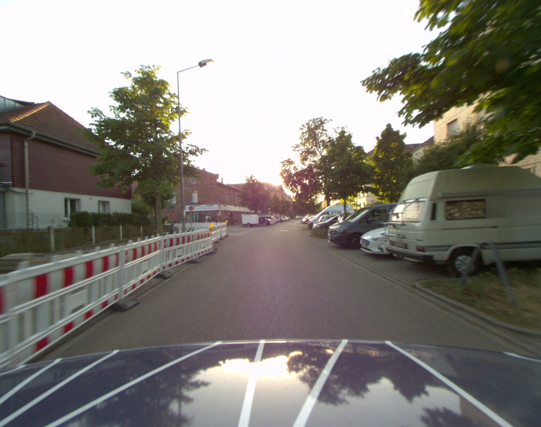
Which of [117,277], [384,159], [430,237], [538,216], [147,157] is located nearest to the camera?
[117,277]

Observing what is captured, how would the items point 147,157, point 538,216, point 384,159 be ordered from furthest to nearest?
point 384,159 → point 147,157 → point 538,216

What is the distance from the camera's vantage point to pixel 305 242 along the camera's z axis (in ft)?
47.5

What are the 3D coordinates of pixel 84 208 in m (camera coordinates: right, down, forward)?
(-11.91, -0.29, 15.13)

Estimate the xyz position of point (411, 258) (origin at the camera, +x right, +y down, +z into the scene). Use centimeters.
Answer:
(338, 110, 599)

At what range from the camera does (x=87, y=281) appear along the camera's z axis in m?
3.45

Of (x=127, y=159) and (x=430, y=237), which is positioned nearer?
(x=430, y=237)

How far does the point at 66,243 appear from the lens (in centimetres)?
1160

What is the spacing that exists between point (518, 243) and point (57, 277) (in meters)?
8.32

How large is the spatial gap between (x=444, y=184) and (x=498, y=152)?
3.57ft

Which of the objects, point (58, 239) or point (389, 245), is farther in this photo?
point (58, 239)

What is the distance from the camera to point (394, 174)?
25765mm

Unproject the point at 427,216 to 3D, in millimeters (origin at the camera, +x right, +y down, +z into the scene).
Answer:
(3489, 63, 5557)

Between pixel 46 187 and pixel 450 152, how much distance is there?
2298 centimetres

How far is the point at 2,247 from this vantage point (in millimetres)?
8673

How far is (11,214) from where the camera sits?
11.2 meters

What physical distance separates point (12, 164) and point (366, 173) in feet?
60.3

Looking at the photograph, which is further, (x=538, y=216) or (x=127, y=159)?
(x=127, y=159)

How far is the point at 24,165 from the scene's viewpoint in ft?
38.2

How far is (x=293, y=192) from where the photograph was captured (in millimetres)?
26084

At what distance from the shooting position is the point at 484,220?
561cm

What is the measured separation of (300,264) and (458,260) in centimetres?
430

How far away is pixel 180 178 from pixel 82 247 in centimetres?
702
